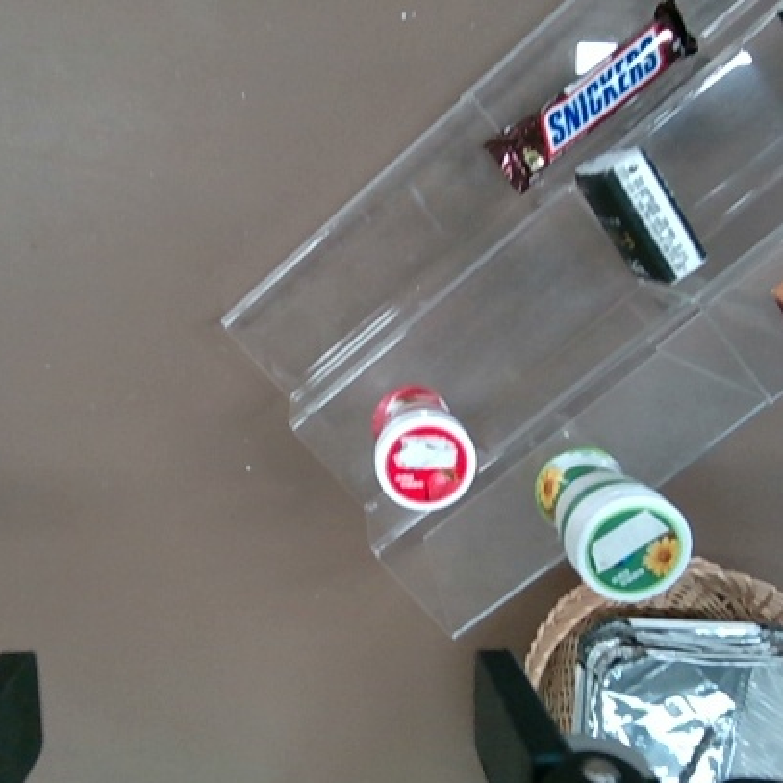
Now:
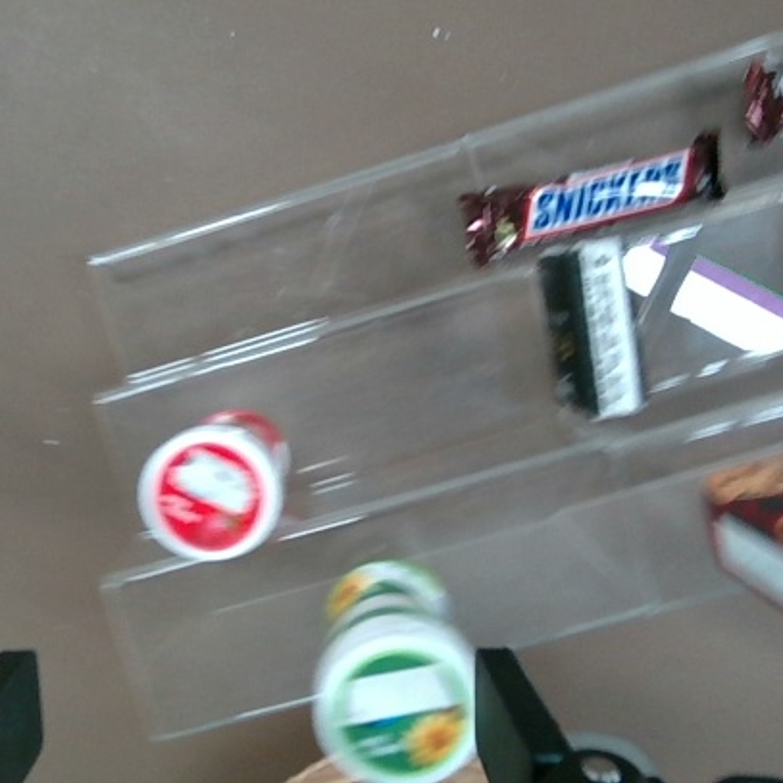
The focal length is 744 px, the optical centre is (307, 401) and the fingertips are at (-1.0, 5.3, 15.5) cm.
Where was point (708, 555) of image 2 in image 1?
out of view
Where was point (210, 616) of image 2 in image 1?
[454, 543]
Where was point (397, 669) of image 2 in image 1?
[621, 523]
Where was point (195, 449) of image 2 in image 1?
[403, 437]
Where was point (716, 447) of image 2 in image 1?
[774, 261]
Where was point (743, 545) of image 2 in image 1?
out of view
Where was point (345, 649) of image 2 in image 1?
[580, 525]
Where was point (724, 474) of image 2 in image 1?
out of view
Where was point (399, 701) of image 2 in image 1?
[631, 542]
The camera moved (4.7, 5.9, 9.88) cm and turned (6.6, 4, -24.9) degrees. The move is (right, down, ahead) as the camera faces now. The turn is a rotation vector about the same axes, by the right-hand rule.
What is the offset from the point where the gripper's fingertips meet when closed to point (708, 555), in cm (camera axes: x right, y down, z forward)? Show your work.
Match in image 1: out of view, so can't triangulate
Depth by eye: about 31.9 cm
Right of the camera: about 17.4 cm
Down from the camera: about 6.7 cm
From the fingertips = (right, down, depth) - fingertips = (17.4, 6.7, 31.9) - (-1.0, 5.3, 15.5) = (18.4, 1.4, 16.4) cm
If I closed now, would that point be between the fingertips? no
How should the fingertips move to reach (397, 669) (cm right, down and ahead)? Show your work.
Match in image 1: (621, 523)
Lens distortion: small
With the camera's turn undone = (621, 523) rotated by (-6.6, -4, 24.9) degrees = (474, 719)
Disparity in x = 474 - 397 = 77 px
Pixels from centre = 474 - 307 = 167 px
Depth = (focal length * move right - pixels from centre * move ahead) / disparity = (744 * 4.7 - 167 * 9.88) / 77 = (3496.8 - 1649.96) / 77 = 1846.84 / 77 = 24.0 cm
Right of the camera = (x - centre x) * depth / focal length = (397 - 307) * 24.0 / 744 = 2.9 cm
Down from the camera = (y - centre y) * depth / focal length = (669 - 401) * 24.0 / 744 = 8.6 cm
From the fingertips = (right, down, depth) - fingertips = (2.9, 8.6, 24.0) - (-1.0, 5.3, 15.5) = (3.9, 3.3, 8.5) cm
If I closed now, would that point be between the fingertips? no
